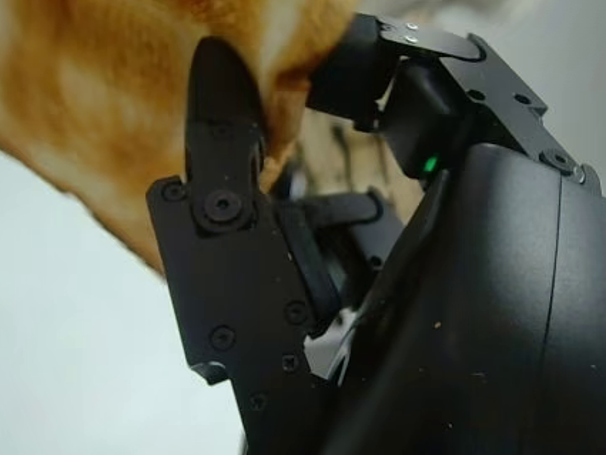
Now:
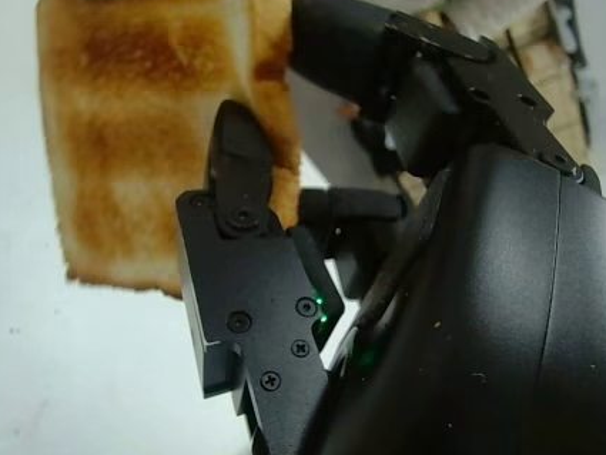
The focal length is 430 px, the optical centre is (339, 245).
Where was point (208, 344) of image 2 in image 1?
on the gripper
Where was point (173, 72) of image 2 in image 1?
moved
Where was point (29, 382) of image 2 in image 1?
out of view
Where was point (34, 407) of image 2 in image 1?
out of view
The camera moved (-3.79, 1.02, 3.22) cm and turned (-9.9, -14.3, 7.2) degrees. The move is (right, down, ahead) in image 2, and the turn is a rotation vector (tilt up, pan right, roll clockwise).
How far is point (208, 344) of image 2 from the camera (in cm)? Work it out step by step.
In image 1: it moves with the camera, so can't triangulate
Depth by eye ~ 6.9 cm
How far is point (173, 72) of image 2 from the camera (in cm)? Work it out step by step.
In image 1: it moved, so can't triangulate
Depth by eye ~ 11.4 cm
